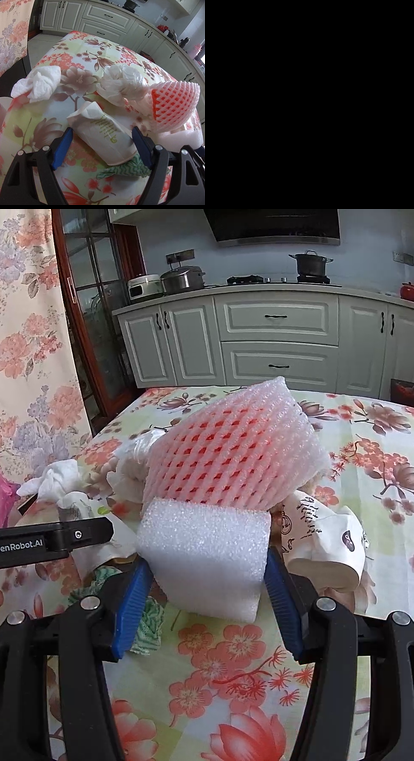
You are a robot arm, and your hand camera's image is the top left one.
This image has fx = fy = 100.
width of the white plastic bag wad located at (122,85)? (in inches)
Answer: 2.9 in
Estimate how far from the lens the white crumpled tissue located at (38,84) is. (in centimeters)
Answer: 10.6 cm
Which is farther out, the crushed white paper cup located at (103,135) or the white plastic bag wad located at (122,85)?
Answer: the white plastic bag wad
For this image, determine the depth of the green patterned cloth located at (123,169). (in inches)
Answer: 4.1 in
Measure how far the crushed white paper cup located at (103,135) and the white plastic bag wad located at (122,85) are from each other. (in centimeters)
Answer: 7.6 cm
